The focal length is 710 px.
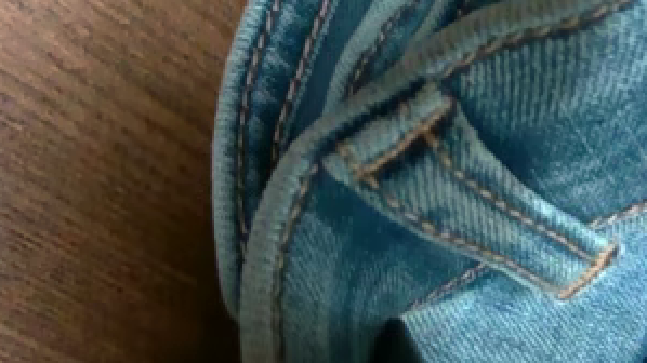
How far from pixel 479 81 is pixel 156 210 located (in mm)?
45

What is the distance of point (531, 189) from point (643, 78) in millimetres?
21

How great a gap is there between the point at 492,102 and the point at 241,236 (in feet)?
0.12

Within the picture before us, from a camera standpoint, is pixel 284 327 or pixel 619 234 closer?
pixel 284 327

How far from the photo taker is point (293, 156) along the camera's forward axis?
0.292 ft

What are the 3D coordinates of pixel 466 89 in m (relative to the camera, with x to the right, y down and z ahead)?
(0.019, -0.012, 0.091)

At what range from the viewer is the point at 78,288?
0.306ft

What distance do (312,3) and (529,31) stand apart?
0.03 meters

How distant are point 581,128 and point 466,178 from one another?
1.8cm

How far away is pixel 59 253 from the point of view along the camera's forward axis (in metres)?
0.09

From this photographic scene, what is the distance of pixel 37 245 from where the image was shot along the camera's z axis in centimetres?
9.0

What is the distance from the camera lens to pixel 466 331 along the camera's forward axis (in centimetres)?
10.4

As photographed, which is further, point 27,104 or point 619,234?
point 619,234

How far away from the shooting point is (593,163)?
3.93 inches

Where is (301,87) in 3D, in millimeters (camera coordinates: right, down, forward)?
(-3, -12, 91)

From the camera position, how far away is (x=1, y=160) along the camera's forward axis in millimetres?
85

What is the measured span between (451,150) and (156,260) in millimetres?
42

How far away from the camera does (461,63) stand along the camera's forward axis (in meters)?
0.09

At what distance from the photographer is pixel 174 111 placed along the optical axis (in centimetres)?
9.0

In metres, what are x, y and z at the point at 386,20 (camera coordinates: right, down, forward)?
(0.008, -0.021, 0.092)
